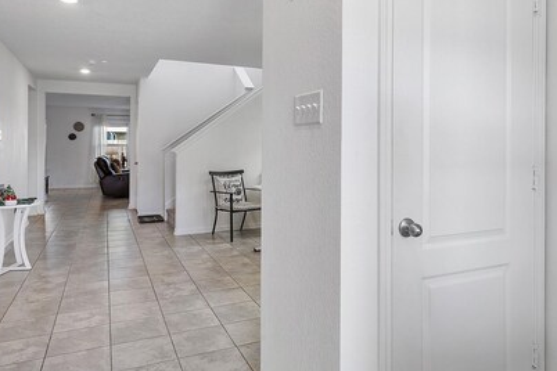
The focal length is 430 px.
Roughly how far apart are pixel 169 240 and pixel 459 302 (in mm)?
4462

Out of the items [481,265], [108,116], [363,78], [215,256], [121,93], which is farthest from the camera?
[108,116]

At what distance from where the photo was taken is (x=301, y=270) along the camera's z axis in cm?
159

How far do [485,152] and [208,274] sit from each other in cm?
301

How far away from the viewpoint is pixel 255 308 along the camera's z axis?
3.23 meters

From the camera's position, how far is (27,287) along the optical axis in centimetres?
373

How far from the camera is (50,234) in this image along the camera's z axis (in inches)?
231

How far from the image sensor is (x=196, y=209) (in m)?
5.96

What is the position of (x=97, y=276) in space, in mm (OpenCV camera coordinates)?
(-1623, 803, 4027)

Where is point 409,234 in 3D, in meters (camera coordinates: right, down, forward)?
(0.44, 0.16, 1.42)

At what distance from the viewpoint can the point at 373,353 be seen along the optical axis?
4.63ft

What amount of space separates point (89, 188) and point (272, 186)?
11500 mm

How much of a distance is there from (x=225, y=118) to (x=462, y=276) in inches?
194

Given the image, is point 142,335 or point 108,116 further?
point 108,116

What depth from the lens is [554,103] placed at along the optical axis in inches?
64.5

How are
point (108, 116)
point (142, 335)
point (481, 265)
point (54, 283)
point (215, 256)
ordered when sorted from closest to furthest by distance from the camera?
1. point (481, 265)
2. point (142, 335)
3. point (54, 283)
4. point (215, 256)
5. point (108, 116)

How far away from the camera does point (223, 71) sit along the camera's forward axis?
25.6ft

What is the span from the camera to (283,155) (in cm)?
171

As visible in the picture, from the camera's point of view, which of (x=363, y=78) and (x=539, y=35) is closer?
(x=363, y=78)

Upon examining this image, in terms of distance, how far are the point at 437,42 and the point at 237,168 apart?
4.96 m

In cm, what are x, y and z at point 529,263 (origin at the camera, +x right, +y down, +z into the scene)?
(101, 31, 170)

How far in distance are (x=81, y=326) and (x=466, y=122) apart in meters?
2.67

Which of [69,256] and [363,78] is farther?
[69,256]
